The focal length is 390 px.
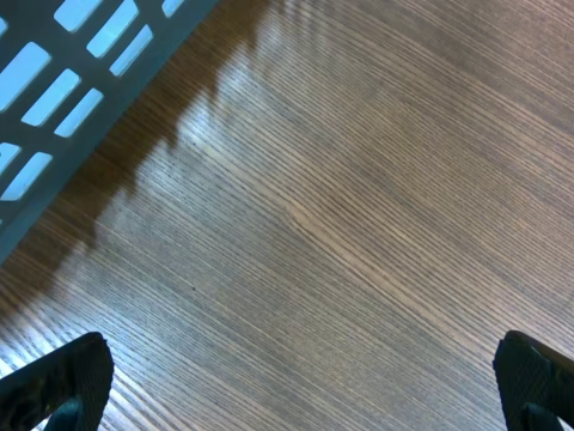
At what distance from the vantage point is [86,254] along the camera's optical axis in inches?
8.85

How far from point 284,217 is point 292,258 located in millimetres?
24

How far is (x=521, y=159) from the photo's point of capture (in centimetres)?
22.0

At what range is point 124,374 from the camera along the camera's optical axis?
21.9 cm

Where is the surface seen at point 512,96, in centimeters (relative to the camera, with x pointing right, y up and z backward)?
(13.4, 7.1, -22.3)

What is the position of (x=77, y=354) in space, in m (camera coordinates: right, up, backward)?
(-0.044, -0.030, -0.084)

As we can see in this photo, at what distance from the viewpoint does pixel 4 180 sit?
0.538 ft

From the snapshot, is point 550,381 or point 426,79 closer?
point 550,381

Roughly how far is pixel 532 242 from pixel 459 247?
0.142 ft

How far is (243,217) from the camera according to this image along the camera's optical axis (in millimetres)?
223

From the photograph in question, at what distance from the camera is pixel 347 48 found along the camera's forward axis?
0.23 meters

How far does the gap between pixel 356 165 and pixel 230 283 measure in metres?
0.10

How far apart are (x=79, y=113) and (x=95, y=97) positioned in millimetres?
10

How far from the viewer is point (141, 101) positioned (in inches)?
9.08

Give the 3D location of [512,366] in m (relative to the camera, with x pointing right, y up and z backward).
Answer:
(0.052, -0.035, -0.086)

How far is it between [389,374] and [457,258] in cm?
7.6

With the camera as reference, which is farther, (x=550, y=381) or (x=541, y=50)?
(x=541, y=50)

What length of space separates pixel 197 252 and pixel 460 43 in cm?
19.8

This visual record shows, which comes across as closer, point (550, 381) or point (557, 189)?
point (550, 381)

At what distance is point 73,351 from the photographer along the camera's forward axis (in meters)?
0.08

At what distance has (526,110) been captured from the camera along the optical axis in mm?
222
